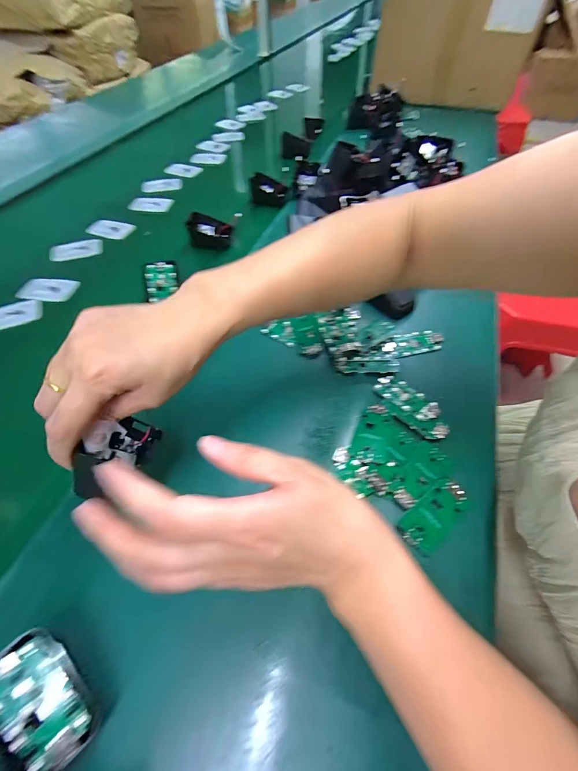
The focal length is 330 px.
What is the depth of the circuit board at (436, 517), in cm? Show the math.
Opposite edges: (463, 489), (407, 545)
True size ~ 6.4 cm
Size in pixels = sqrt((463 - 407)**2 + (545 - 489)**2) = 79 px
Depth = focal length * true size / size in pixels = 330 * 6.4 / 79 = 26.7 cm
